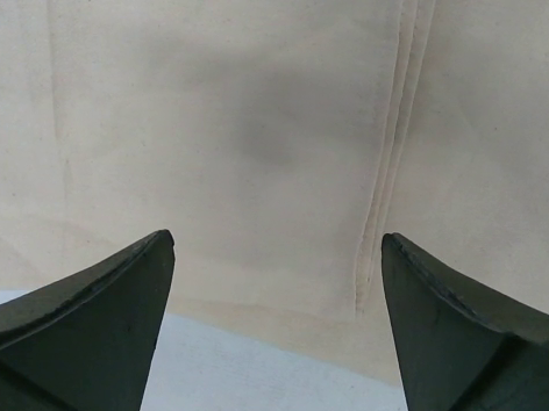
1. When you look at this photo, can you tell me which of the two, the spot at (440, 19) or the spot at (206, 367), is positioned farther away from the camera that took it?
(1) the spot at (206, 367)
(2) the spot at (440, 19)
(1)
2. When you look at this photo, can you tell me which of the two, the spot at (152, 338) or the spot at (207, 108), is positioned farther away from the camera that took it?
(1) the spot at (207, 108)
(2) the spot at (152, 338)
(1)
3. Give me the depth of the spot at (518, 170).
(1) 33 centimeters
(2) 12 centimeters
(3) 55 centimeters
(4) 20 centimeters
(4)
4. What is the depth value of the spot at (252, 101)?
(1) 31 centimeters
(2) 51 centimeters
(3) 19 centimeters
(3)
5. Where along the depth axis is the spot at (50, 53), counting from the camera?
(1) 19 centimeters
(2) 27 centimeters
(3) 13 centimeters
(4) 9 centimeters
(1)
